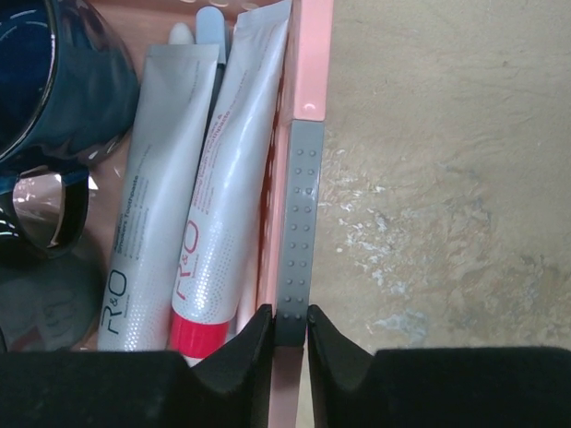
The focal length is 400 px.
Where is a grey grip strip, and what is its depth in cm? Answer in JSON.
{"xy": [307, 132], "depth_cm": 13.4}
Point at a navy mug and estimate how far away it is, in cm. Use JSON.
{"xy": [19, 89], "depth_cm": 18.8}
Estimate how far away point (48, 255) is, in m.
0.144
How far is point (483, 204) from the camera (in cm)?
23.2
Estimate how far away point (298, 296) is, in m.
0.134
